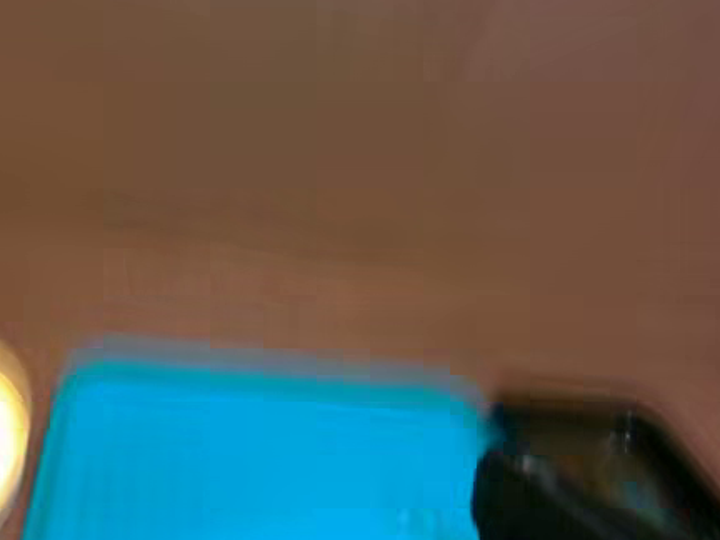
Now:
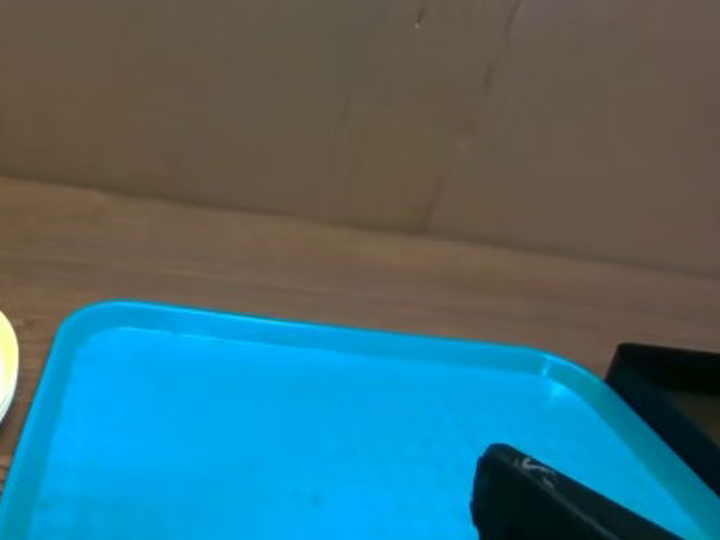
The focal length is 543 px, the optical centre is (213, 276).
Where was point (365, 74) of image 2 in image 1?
[328, 133]
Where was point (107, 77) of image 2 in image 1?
[99, 135]
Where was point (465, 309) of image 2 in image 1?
[400, 344]
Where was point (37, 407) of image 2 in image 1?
[51, 465]
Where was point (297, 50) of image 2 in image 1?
[267, 114]
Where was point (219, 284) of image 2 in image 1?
[194, 328]
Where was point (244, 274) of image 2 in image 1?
[215, 316]
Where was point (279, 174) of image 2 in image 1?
[252, 212]
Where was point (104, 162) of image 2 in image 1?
[98, 202]
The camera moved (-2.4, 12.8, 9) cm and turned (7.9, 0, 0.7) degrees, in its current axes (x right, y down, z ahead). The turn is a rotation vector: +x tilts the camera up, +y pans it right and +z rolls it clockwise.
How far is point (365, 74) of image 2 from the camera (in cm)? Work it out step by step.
Match in image 1: (328, 133)
Lens distortion: small
Corrected for the turn = (328, 133) rotated by (-7.9, 0, -0.7) degrees = (324, 209)
Disparity in y = 209 − 74 = 135 px
Pixels from centre = 209 − 276 = -67 px
Depth = (focal length × move down − pixels from centre × move ahead) / disparity = (543 × 12.8 − (-67) × 9) / 135 = (6950.4 − (-603)) / 135 = 7553.4 / 135 = 56.0 cm
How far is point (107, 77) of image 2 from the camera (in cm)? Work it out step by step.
Match in image 1: (99, 135)
Lens distortion: small
Corrected for the turn = (99, 135) rotated by (-7.9, 0, -0.7) degrees = (101, 214)
Disparity in y = 214 − 77 = 137 px
Pixels from centre = 214 − 276 = -62 px
Depth = (focal length × move down − pixels from centre × move ahead) / disparity = (543 × 12.8 − (-62) × 9) / 137 = (6950.4 − (-558)) / 137 = 7508.4 / 137 = 54.8 cm
